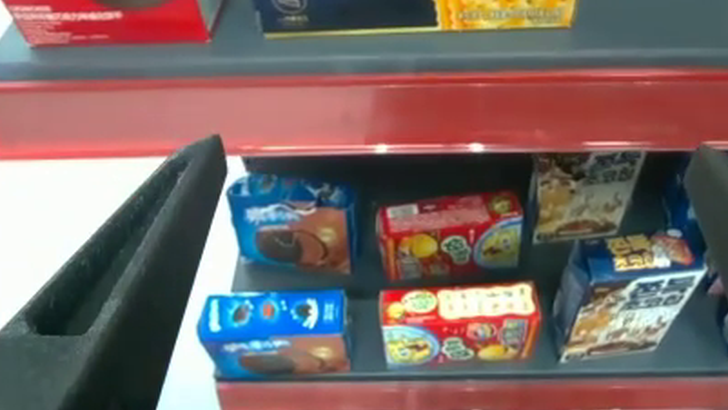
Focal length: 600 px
<question>What's the camera depth reading for pixel x=540, y=363 in inches? Round it.</question>
<answer>22</answer>
<question>How far does pixel x=454, y=19 lie from the point of view of this shot in inches? Round it.</question>
<answer>11</answer>
<question>What's the distance to pixel x=656, y=207 from the camera position in inches? Round it.</question>
<answer>24</answer>
